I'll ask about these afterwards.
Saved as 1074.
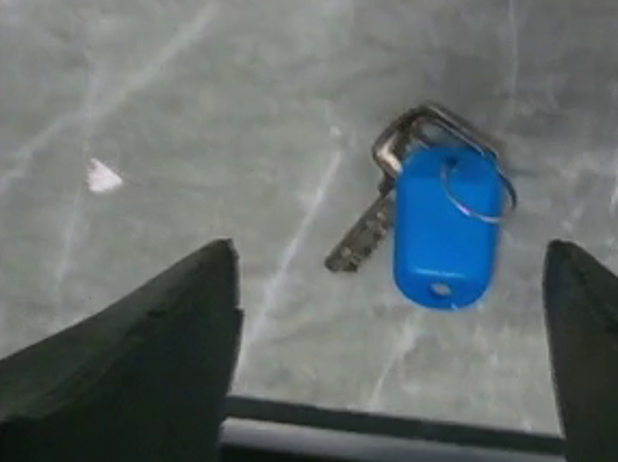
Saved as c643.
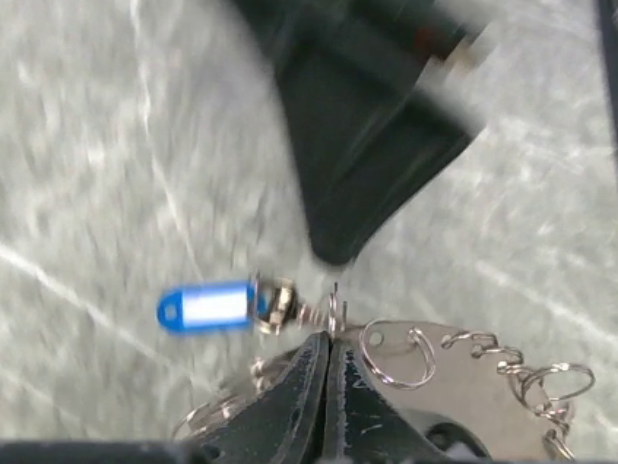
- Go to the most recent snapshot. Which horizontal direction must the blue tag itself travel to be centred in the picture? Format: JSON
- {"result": "right"}
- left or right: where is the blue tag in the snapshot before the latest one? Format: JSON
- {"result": "right"}
